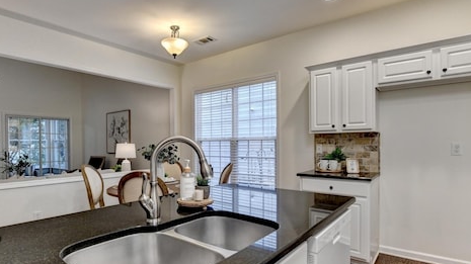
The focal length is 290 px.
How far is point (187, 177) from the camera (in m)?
1.617
